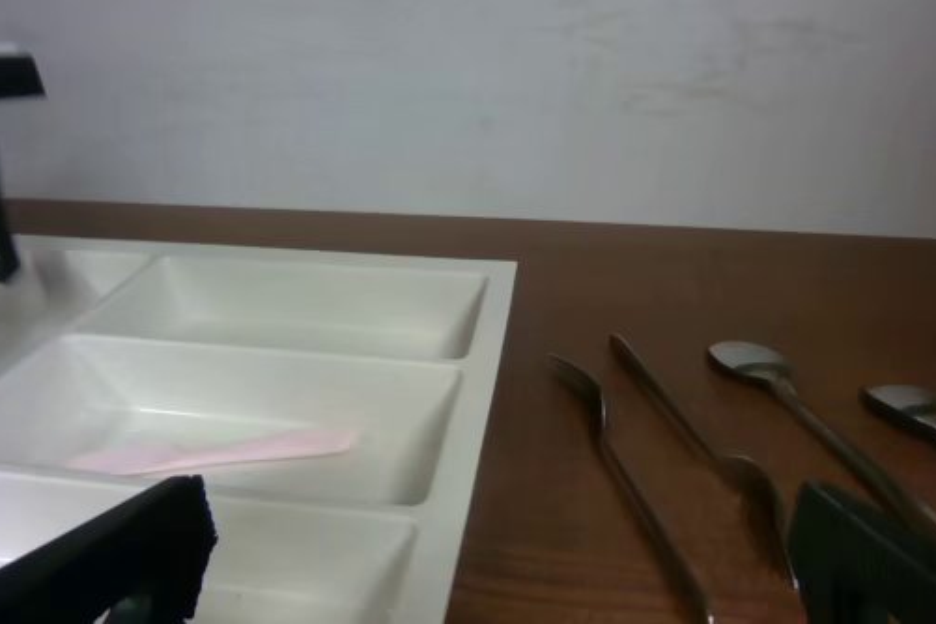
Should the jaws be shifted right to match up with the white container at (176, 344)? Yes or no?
No.
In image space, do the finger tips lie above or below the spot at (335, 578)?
Above.
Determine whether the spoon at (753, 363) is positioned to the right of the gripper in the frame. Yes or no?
Yes.
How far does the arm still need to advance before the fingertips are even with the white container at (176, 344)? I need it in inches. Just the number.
9.0
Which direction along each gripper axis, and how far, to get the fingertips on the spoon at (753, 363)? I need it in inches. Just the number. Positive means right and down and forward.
6.7, 5.6, 10.8
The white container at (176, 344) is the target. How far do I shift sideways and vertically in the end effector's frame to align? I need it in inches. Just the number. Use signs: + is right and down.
-7.3, 4.1
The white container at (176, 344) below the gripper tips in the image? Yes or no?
No.
